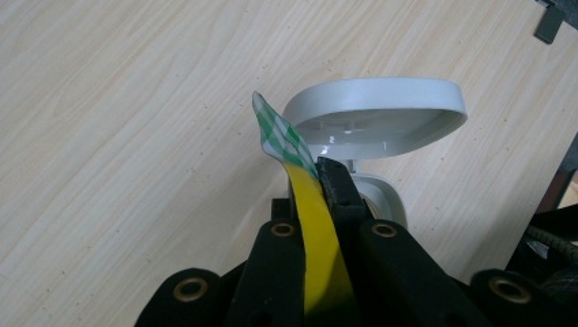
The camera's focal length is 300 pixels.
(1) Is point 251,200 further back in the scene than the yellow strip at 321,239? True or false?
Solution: true
